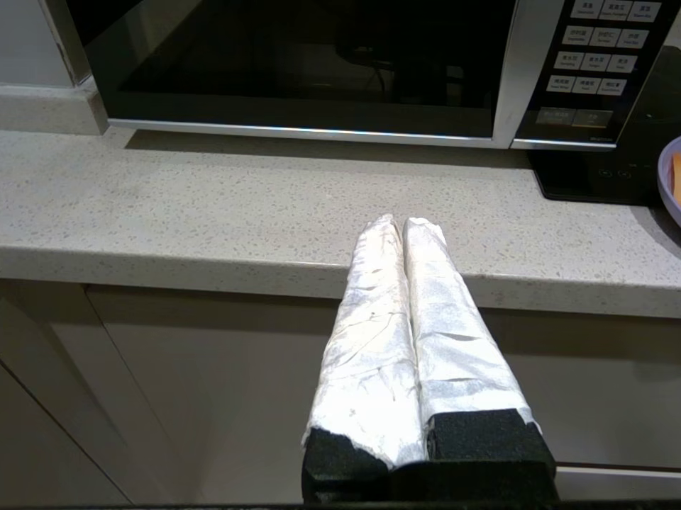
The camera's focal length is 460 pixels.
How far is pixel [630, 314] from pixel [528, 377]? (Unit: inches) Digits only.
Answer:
4.4
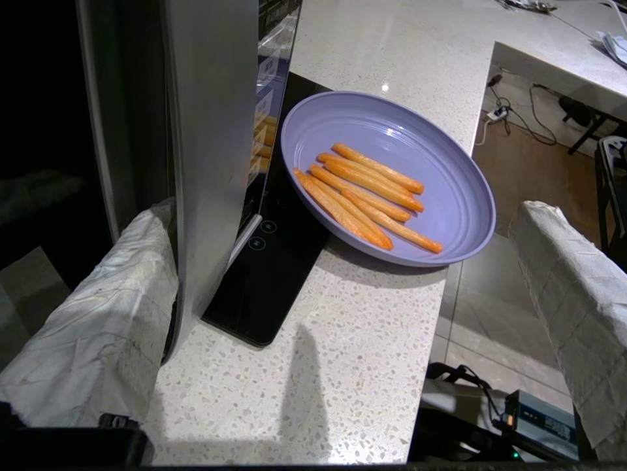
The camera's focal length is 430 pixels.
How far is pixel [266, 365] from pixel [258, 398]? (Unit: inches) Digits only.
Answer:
0.8
